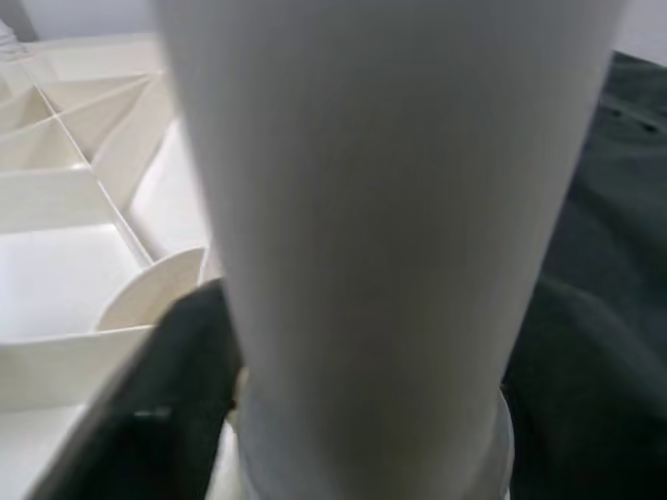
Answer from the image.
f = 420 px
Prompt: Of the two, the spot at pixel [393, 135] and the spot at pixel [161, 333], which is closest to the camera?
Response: the spot at pixel [393, 135]

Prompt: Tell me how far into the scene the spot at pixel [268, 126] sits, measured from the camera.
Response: 4.7 centimetres

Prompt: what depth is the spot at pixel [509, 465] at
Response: 6.6 centimetres

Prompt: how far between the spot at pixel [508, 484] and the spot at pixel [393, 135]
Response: 5.7 centimetres

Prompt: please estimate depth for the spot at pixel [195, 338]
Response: 6.5 centimetres

